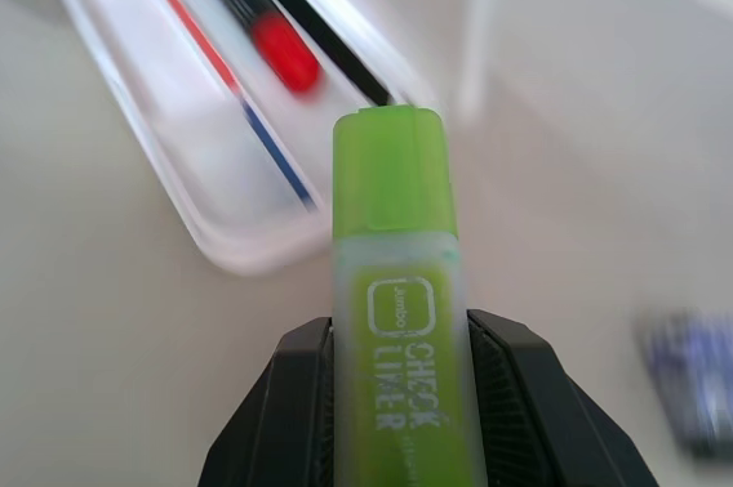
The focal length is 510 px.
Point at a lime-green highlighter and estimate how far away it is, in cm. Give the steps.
Location: (399, 363)
Opposite edges: (339, 351), (469, 350)
Apparent size = sqrt((469 - 339)^2 + (351 - 350)^2) = 130 px
Actual size ≈ 2.2 cm
Distance from the camera = focal length * actual size / apparent size = 510 * 2.2 / 130 = 8.6 cm
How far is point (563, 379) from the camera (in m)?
0.070
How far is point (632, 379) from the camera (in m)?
0.129
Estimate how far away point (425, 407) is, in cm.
7.7
